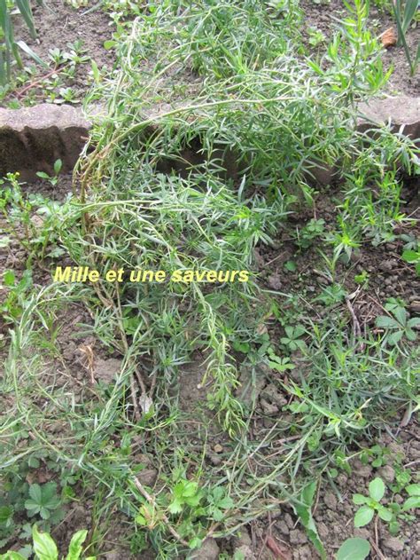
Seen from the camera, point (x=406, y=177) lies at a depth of 120 centimeters.
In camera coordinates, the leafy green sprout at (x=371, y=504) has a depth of 94 centimeters.
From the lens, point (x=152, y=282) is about 100 centimeters away.
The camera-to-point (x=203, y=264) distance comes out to 99 centimeters.
